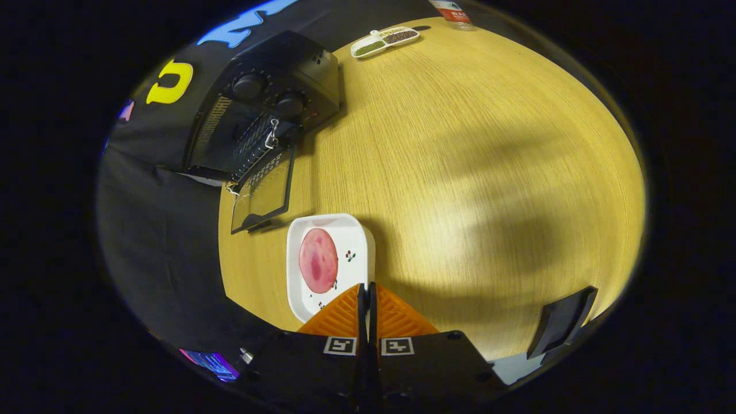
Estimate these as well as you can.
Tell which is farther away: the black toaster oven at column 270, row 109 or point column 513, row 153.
The black toaster oven at column 270, row 109.
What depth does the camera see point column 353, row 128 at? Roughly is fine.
Approx. 221 millimetres.
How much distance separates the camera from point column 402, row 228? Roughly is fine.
Approx. 179 millimetres.
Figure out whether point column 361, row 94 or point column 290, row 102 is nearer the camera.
Point column 290, row 102.
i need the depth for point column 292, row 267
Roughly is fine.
Approx. 215 millimetres.
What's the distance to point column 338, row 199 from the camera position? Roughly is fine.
Approx. 227 millimetres.
